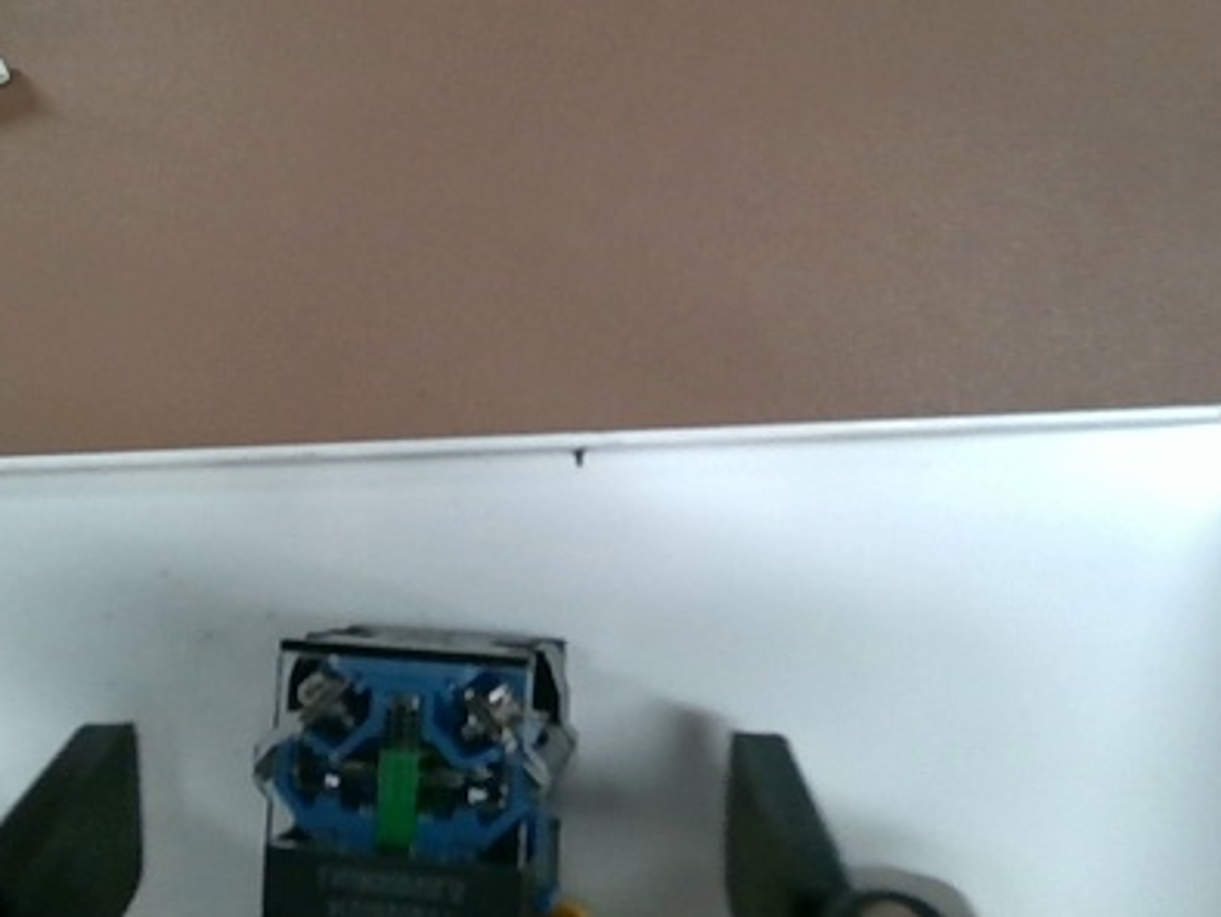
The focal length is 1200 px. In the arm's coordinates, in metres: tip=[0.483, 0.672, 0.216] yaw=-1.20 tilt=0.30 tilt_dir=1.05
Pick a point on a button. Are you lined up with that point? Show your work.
Button: pixel (413, 813)
Going straight down, the gripper lands at: (443, 772)
Offset right in the image ≈ 0.000 m
Offset up in the image ≈ -0.001 m
Image right, in the arm's axes = (cos(yaw), sin(yaw)) = (cos(-1.20), sin(-1.20)) = (0.362, -0.932)
Image up, in the arm's axes = (-sin(yaw), cos(yaw)) = (0.932, 0.362)
Move = offset right × image right + offset up × image up = 0.000 × (0.362, -0.932) + (-0.001) × (0.932, 0.362) = (-0.001, 0.000) m
Goal = tip + move = (0.483, 0.672) + (-0.001, 0.000) = (0.482, 0.672) m
Distance to move = √((-0.001)² + 0.000²) = 0.001 m
Lined up (within 0.02 m)? 0.001 < 0.02, so yes
